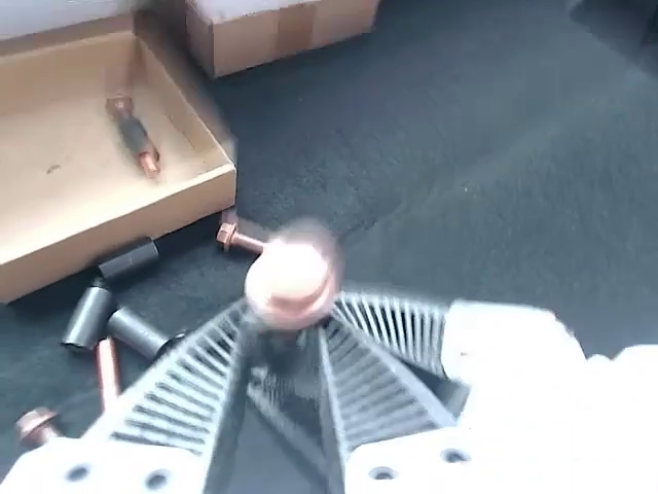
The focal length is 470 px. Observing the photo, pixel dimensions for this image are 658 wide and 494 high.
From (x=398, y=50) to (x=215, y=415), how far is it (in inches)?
15.82

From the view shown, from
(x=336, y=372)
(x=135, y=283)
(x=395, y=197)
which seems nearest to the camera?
(x=336, y=372)

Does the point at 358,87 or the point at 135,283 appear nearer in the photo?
the point at 135,283

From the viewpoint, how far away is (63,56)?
12.69 inches

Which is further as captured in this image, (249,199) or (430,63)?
(430,63)

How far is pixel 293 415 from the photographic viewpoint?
0.260 m

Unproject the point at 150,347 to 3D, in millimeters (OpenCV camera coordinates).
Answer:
(-91, 57, 252)

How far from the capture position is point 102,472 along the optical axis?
68 mm

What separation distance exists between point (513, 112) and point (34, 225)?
0.389 m

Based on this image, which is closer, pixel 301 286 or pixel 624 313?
pixel 301 286

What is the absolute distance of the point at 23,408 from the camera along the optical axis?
0.229 meters

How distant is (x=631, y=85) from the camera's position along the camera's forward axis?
49.6cm

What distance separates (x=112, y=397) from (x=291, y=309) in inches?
6.50

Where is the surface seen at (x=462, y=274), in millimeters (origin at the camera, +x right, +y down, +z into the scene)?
(101, 24, 333)

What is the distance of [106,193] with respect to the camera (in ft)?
0.936

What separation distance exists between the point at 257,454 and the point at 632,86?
20.47 inches

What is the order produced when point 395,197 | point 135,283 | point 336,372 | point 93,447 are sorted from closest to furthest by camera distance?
point 93,447, point 336,372, point 135,283, point 395,197

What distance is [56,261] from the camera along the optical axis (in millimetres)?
249

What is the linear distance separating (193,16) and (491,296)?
0.297 m

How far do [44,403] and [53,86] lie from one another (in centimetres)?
20.2

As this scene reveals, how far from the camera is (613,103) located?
473 millimetres

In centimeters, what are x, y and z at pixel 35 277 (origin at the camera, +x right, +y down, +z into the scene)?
(-15.1, 2.0, 24.9)

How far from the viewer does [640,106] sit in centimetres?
48.3
